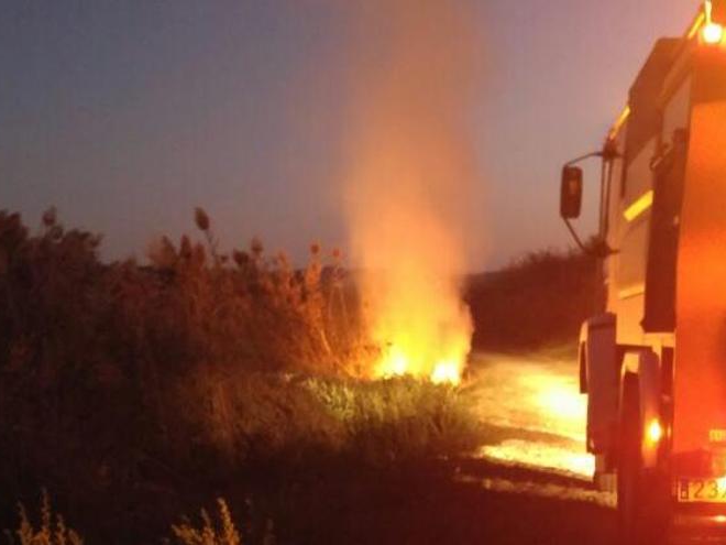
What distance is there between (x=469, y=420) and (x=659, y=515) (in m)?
7.17

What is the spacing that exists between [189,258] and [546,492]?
5.85 meters

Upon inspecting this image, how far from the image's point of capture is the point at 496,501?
10912mm

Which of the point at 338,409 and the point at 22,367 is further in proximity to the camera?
the point at 338,409

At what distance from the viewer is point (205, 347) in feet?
48.3

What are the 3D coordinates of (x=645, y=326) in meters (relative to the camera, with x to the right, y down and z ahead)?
(1.68, 0.32, 8.35)

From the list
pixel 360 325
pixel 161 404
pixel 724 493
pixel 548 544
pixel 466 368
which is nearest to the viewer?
pixel 724 493

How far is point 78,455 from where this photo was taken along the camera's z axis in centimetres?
1164

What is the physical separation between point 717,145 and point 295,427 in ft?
24.5

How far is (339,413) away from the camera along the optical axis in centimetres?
1448

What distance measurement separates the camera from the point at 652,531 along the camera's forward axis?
8154mm

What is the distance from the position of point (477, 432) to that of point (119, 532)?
18.8 ft

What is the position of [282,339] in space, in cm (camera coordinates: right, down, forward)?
(-101, 83, 1745)

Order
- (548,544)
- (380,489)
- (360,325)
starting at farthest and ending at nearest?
(360,325), (380,489), (548,544)

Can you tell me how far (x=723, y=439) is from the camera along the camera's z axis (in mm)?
7185

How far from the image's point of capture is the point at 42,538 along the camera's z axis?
7.00 metres

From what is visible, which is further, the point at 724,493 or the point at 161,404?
the point at 161,404

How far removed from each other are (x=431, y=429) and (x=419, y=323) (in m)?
5.71

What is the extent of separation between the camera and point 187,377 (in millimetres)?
14315

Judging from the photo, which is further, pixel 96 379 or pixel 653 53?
pixel 96 379

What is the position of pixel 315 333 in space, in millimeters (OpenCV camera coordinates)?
(-612, 774, 17954)

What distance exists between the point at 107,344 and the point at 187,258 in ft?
7.69

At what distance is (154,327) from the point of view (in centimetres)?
1455
